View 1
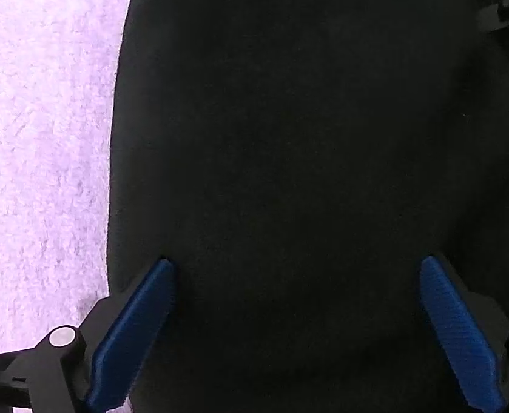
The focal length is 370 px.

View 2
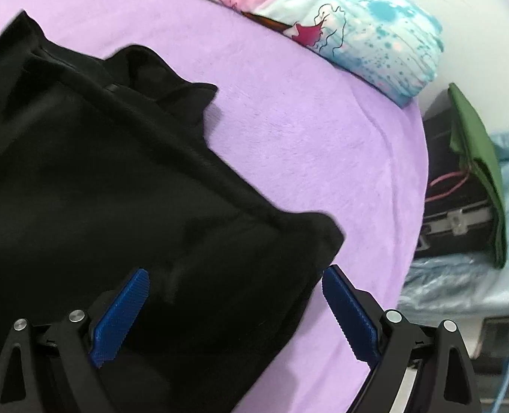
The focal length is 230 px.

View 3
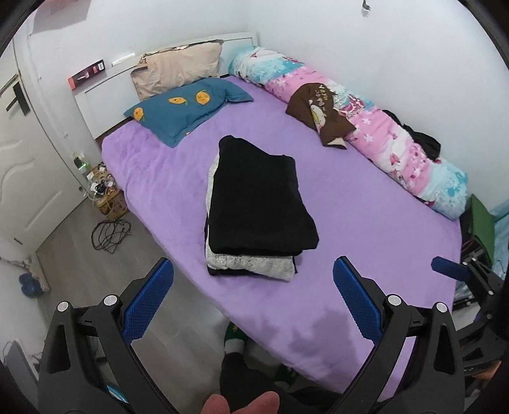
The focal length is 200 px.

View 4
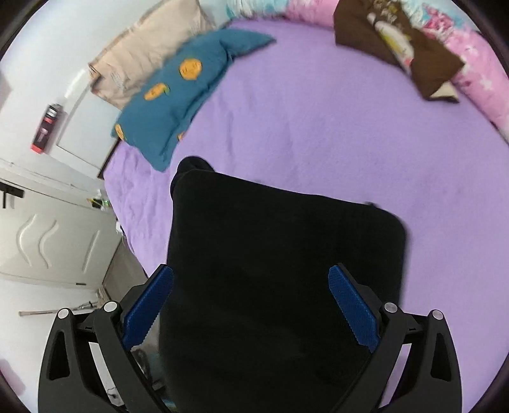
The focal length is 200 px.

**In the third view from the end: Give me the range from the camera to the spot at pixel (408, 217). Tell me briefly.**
I'd say 29.3 centimeters.

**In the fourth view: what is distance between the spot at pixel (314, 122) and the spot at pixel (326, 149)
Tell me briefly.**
The distance is about 7.9 centimeters.

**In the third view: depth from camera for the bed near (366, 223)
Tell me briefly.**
It's about 72.9 centimeters away.

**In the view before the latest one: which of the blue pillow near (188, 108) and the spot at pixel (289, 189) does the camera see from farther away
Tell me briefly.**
The blue pillow near (188, 108), it's more distant.

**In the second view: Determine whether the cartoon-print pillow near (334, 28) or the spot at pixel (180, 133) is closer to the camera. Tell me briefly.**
the spot at pixel (180, 133)

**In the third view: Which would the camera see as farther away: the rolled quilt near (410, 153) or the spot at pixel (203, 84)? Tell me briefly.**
I'd go with the spot at pixel (203, 84).

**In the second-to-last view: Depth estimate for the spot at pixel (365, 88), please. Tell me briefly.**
Roughly 101.3 centimeters from the viewpoint.

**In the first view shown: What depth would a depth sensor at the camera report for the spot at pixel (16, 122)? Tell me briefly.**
It's roughly 16.0 centimeters from the lens.

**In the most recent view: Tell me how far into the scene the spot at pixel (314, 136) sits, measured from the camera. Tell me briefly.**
Looks like 40.3 centimeters.

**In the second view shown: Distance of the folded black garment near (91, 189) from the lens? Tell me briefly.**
It's roughly 14.3 centimeters from the lens.

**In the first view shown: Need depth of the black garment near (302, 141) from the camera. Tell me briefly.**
It's 11.6 centimeters away.

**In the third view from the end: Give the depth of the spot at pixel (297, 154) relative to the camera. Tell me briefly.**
Close to 25.4 centimeters.

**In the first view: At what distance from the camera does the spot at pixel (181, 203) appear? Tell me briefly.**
Around 11.7 centimeters.

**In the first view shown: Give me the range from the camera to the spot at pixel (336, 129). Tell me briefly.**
Roughly 11.7 centimeters.

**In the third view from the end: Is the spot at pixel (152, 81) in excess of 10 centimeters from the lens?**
Yes.

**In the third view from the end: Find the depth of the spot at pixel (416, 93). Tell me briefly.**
I'd say 30.6 centimeters.

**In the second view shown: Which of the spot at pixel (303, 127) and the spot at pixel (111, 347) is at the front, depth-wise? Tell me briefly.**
Should be the spot at pixel (111, 347).

